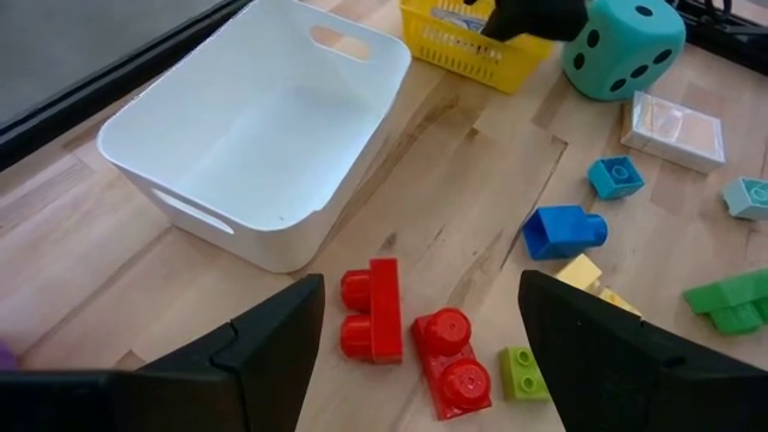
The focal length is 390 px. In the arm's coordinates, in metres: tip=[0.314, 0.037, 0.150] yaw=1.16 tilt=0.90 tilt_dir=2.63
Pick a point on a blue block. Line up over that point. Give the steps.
Blue block: at (564, 229)
Where the gripper would land: (373, 381)
Error right in the image ≈ 0.139 m
Error up in the image ≈ 0.104 m
Image right, in the arm's axes = (cos(yaw), sin(yaw)) = (cos(1.16), sin(1.16)) = (0.399, 0.917)
Image up, in the arm's axes = (-sin(yaw), cos(yaw)) = (-0.917, 0.399)
Move = error right · image right + error up · image up = 0.139 · (0.399, 0.917) + 0.104 · (-0.917, 0.399) = (-0.040, 0.169) m
Goal = tip + move = (0.314, 0.037) + (-0.040, 0.169) = (0.274, 0.206) m
Length of the move = √((-0.040)² + 0.169²) = 0.174 m
Lined up to begin with (within 0.02 m)? 0.174 ≥ 0.02, so no
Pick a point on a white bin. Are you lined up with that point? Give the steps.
White bin: at (244, 142)
Where the gripper would land: (373, 381)
Error right in the image ≈ -0.117 m
Error up in the image ≈ 0.190 m
Image right, in the arm's axes = (cos(yaw), sin(yaw)) = (cos(1.16), sin(1.16)) = (0.399, 0.917)
Image up, in the arm's axes = (-sin(yaw), cos(yaw)) = (-0.917, 0.399)
Move = error right · image right + error up · image up = -0.117 · (0.399, 0.917) + 0.190 · (-0.917, 0.399) = (-0.221, -0.031) m
Goal = tip + move = (0.314, 0.037) + (-0.221, -0.031) = (0.093, 0.006) m
Length of the move = √((-0.221)² + (-0.031)²) = 0.223 m
Lined up (within 0.02 m)? 0.223 ≥ 0.02, so no
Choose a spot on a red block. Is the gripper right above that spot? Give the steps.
Red block: at (372, 328)
Where the gripper would land: (373, 381)
Error right in the image ≈ -0.004 m
Error up in the image ≈ 0.027 m
Image right, in the arm's axes = (cos(yaw), sin(yaw)) = (cos(1.16), sin(1.16)) = (0.399, 0.917)
Image up, in the arm's axes = (-sin(yaw), cos(yaw)) = (-0.917, 0.399)
Move = error right · image right + error up · image up = -0.004 · (0.399, 0.917) + 0.027 · (-0.917, 0.399) = (-0.026, 0.007) m
Goal = tip + move = (0.314, 0.037) + (-0.026, 0.007) = (0.288, 0.044) m
Length of the move = √((-0.026)² + 0.007²) = 0.027 m
Lined up (within 0.02 m)? 0.027 ≥ 0.02, so no
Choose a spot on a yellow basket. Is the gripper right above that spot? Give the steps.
Yellow basket: at (497, 64)
Where the gripper would land: (373, 381)
Error right in the image ≈ 0.113 m
Error up in the image ≈ 0.287 m
Image right, in the arm's axes = (cos(yaw), sin(yaw)) = (cos(1.16), sin(1.16)) = (0.399, 0.917)
Image up, in the arm's axes = (-sin(yaw), cos(yaw)) = (-0.917, 0.399)
Move = error right · image right + error up · image up = 0.113 · (0.399, 0.917) + 0.287 · (-0.917, 0.399) = (-0.218, 0.218) m
Goal = tip + move = (0.314, 0.037) + (-0.218, 0.218) = (0.096, 0.255) m
Length of the move = √((-0.218)² + 0.218²) = 0.308 m
Lined up (within 0.02 m)? 0.308 ≥ 0.02, so no
